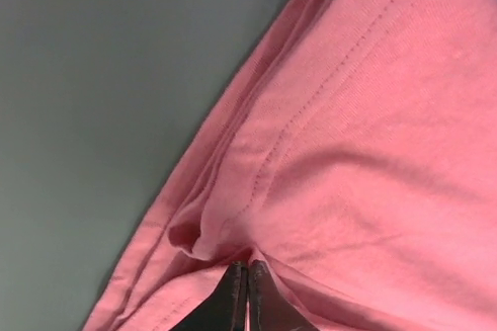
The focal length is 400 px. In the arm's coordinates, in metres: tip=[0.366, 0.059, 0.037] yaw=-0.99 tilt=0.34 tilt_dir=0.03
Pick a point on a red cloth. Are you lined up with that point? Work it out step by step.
Red cloth: pixel (379, 156)
Spot straight below the gripper: (244, 254)
Offset right in the image ≈ 0.051 m
Offset up in the image ≈ 0.037 m
Image right, in the arm's axes = (cos(yaw), sin(yaw)) = (cos(-0.99), sin(-0.99)) = (0.549, -0.836)
Image up, in the arm's axes = (-sin(yaw), cos(yaw)) = (0.836, 0.549)
Move = offset right × image right + offset up × image up = 0.051 × (0.549, -0.836) + 0.037 × (0.836, 0.549) = (0.059, -0.022) m
Goal = tip + move = (0.366, 0.059) + (0.059, -0.022) = (0.425, 0.037) m
Length of the move = √(0.059² + (-0.022)²) = 0.063 m
Lined up (within 0.02 m)? 0.063 ≥ 0.02, so no
